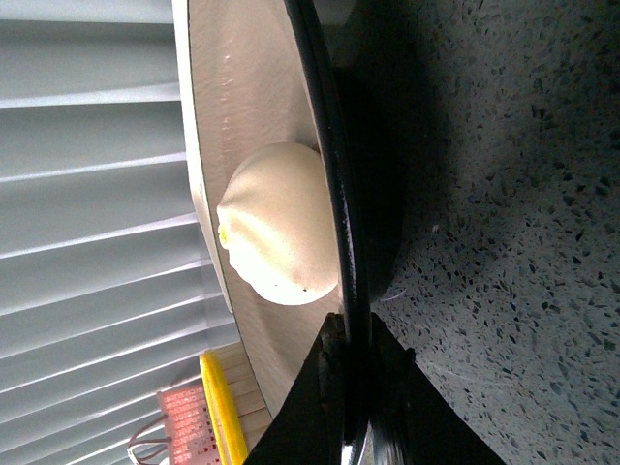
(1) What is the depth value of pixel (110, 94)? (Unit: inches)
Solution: 20.9 in
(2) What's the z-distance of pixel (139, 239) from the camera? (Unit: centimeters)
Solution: 78.3 cm
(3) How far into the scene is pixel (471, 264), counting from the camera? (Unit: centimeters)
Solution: 11.8 cm
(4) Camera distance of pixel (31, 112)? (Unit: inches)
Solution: 21.5 in
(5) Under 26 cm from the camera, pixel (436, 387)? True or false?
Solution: true
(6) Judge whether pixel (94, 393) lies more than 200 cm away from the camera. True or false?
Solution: false
